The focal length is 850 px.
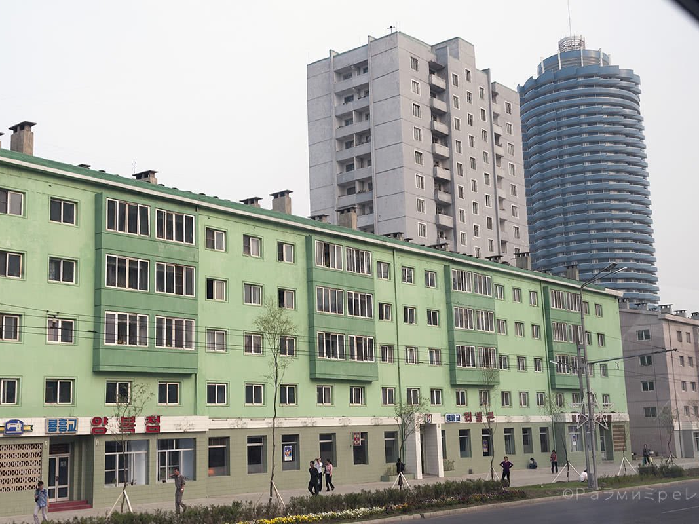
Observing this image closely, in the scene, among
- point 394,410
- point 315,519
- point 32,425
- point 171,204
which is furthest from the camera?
point 394,410

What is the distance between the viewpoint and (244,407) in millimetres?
55675

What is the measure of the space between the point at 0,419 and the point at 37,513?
618 centimetres

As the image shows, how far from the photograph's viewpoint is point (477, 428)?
75.2m

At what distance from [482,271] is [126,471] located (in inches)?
1656

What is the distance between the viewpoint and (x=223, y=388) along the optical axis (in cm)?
5477

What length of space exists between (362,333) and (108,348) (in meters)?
22.5

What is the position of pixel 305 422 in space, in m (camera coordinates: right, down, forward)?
(-3.04, 11.10, 58.95)

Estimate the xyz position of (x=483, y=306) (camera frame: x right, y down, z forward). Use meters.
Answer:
(12.31, 4.05, 77.90)

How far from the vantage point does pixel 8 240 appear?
4508cm

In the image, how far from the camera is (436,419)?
69106mm

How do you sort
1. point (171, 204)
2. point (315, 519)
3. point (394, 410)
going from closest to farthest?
point (315, 519)
point (171, 204)
point (394, 410)

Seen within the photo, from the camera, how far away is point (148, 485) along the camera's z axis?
48281mm

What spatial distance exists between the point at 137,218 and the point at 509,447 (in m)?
43.1

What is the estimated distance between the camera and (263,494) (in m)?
52.0

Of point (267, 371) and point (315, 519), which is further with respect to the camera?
point (267, 371)

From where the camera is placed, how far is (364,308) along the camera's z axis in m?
65.7

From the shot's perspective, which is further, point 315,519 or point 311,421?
point 311,421

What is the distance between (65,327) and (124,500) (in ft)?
33.2

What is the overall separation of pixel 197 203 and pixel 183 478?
65.7 ft

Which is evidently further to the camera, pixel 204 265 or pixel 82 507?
pixel 204 265

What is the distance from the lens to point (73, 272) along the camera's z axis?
47.9 metres

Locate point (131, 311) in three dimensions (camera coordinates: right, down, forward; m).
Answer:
(-12.65, 2.87, 49.35)
